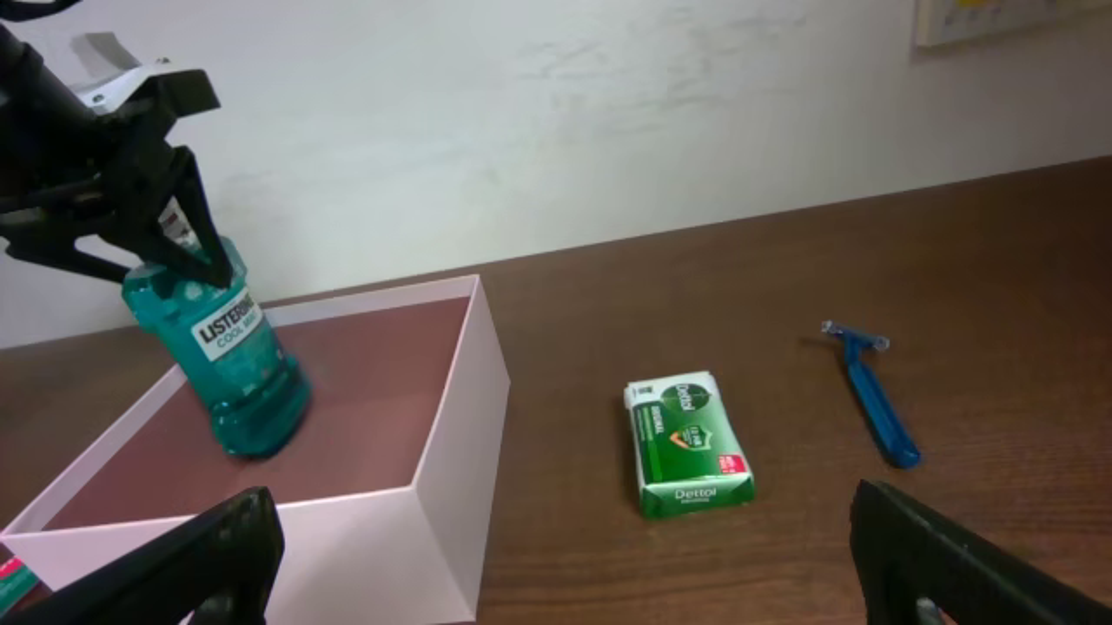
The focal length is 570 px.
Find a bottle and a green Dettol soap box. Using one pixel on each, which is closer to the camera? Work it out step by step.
Bottle: pixel (235, 363), depth: about 34.5 cm
Green Dettol soap box: pixel (690, 445), depth: about 30.0 cm
Depths: 30.0 < 34.5
Closer to the camera: green Dettol soap box
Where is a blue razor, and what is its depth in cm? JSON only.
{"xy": [873, 398], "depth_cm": 32.8}
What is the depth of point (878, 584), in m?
0.082
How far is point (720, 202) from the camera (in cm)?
61.0
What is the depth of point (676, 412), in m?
0.322
